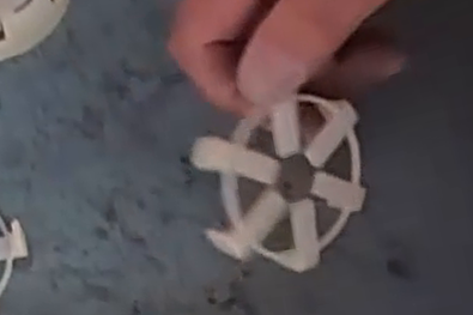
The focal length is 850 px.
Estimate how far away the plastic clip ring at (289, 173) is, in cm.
28.8
